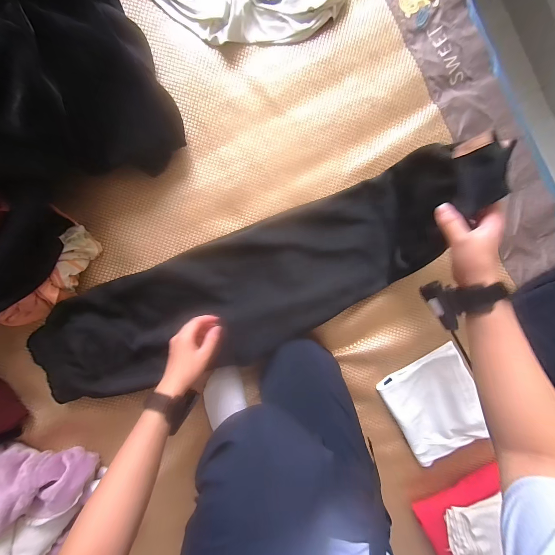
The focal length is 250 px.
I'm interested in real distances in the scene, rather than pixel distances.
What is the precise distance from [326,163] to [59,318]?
558 millimetres

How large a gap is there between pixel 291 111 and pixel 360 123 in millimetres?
136

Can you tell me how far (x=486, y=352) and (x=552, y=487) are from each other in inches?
5.13

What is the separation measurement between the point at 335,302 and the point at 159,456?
384mm

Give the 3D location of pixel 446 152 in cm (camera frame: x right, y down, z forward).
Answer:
(21.4, -15.9, 32.2)

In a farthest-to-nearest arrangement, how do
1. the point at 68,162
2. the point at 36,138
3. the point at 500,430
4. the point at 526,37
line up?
the point at 526,37, the point at 68,162, the point at 36,138, the point at 500,430

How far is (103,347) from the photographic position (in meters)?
0.447

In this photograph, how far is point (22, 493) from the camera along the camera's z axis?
428mm

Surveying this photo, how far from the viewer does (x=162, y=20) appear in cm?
45.8

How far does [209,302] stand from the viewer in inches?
19.44

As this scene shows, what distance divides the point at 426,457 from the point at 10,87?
89.2cm

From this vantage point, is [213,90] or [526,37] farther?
[526,37]

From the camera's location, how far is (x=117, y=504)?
29.2 centimetres

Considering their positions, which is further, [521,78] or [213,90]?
[521,78]

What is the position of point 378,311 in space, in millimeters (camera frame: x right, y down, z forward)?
(206, 69, 517)

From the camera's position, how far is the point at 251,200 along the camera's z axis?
49.4 centimetres

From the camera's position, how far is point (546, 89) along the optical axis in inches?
40.36

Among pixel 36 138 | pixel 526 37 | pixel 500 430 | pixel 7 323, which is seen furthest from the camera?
pixel 526 37

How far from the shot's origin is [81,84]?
366 millimetres

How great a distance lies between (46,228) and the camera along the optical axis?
402 millimetres

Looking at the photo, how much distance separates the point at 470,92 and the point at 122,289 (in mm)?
763

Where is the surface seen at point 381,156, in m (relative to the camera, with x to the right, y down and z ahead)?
(0.205, -0.239, 0.497)

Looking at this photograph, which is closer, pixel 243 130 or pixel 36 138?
pixel 36 138
